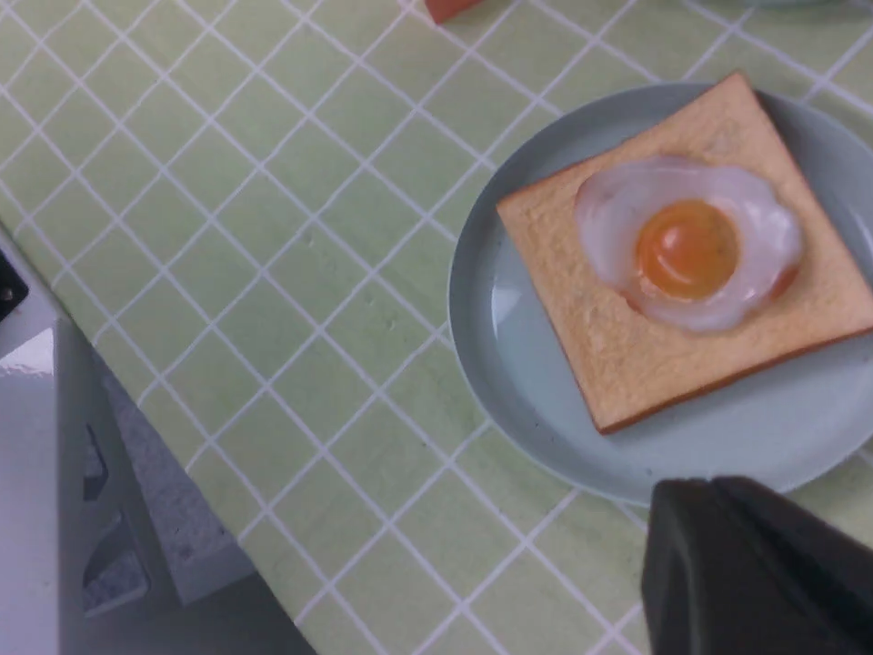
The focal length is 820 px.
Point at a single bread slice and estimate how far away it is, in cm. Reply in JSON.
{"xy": [596, 337], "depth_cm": 34.7}
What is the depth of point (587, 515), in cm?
34.9
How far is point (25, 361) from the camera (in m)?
0.471
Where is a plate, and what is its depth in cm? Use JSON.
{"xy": [550, 400], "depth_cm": 36.5}
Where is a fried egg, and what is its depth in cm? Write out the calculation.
Location: (687, 246)
Opposite edges: (672, 323), (700, 163)
Apparent span = sqrt((700 - 672)^2 + (323 - 163)^2) = 162 px
Real span ≈ 6.5 cm
Distance from the camera = focal length * real span / apparent span = 820 * 6.5 / 162 = 32.9 cm
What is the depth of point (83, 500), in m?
0.470
